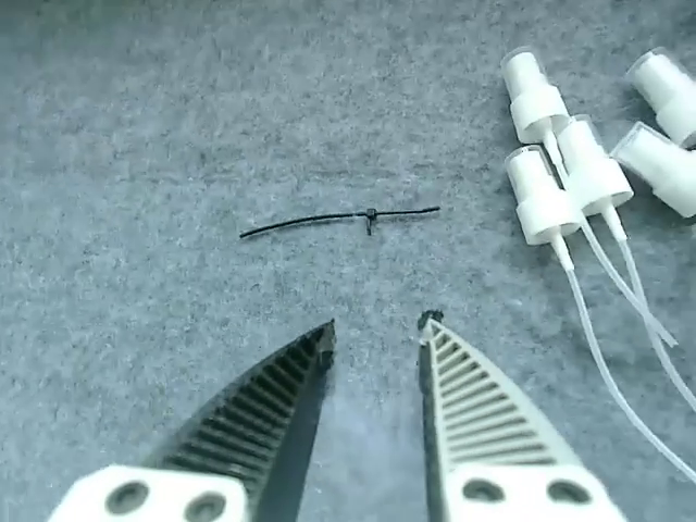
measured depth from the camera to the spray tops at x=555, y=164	21.8 centimetres.
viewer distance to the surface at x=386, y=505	22.9 centimetres.
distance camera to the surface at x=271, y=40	29.9 centimetres.
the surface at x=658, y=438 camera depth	19.9 centimetres.
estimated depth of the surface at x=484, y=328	22.7 centimetres.
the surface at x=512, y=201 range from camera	23.3 centimetres.
